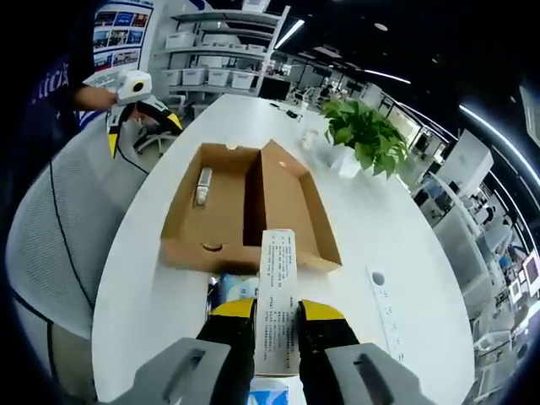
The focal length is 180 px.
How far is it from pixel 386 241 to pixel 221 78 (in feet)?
7.828

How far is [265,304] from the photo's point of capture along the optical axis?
0.103m

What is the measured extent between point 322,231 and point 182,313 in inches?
12.43

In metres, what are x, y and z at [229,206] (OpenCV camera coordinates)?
(-0.109, -0.026, 0.390)

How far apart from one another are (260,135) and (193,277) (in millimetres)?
642

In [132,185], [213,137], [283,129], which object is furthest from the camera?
[283,129]

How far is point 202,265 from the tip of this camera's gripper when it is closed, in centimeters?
18.4

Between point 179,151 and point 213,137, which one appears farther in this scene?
point 213,137

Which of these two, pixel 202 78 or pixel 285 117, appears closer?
pixel 285 117

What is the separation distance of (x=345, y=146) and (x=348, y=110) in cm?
14.5

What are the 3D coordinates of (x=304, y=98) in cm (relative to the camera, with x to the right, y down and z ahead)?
(76.5, -354.7, 439.3)

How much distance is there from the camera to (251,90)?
1.801 meters

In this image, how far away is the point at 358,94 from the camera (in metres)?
5.022

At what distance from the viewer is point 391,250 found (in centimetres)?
46.0

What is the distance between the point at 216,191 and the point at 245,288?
0.269m

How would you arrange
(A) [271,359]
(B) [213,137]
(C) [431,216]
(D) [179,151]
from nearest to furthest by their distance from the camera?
(A) [271,359] → (D) [179,151] → (B) [213,137] → (C) [431,216]

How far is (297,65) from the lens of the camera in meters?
4.637

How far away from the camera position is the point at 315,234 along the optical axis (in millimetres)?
387

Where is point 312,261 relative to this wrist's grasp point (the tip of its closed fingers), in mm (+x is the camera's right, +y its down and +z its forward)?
(44, 16, 149)

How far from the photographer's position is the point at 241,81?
5.597 feet

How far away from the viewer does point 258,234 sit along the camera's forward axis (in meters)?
0.300

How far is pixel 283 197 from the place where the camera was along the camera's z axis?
367mm

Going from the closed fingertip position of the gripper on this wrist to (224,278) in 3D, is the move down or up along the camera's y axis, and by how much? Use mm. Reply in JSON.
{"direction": "down", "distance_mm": 28}

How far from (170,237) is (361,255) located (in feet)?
1.371

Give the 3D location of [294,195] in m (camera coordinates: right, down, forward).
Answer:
(0.037, -0.053, 0.421)

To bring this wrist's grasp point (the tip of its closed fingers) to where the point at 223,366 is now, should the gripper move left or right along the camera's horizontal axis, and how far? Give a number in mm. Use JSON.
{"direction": "left", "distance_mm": 31}

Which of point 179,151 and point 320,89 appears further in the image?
point 320,89
